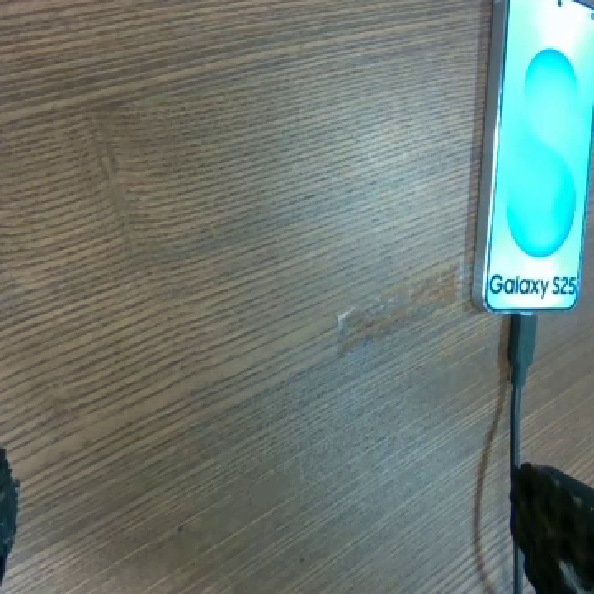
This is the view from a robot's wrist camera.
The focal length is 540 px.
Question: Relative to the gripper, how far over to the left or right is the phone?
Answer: 0.120 m to the right

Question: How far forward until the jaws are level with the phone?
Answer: 0.190 m

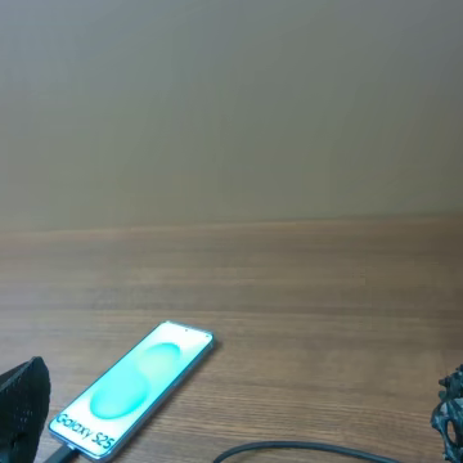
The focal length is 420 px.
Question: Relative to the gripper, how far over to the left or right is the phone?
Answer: 0.112 m to the left

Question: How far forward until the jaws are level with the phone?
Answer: 0.167 m

